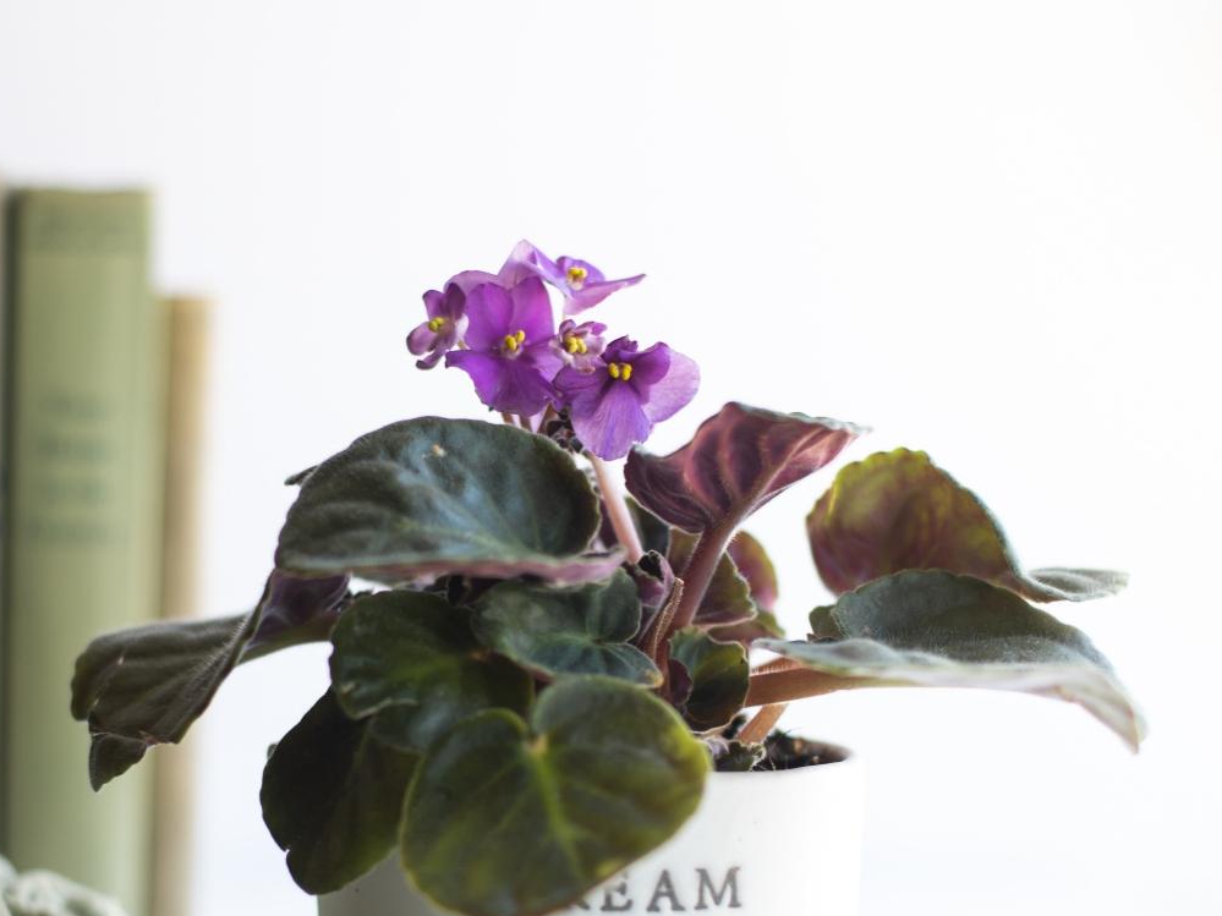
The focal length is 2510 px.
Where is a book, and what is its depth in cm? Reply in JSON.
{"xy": [77, 517], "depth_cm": 72.4}
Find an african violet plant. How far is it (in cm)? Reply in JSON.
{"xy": [579, 610], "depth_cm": 42.2}
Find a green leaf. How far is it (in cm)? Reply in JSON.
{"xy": [963, 645], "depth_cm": 42.8}
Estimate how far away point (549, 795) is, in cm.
39.0
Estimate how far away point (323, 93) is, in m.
0.849
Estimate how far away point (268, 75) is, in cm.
84.7
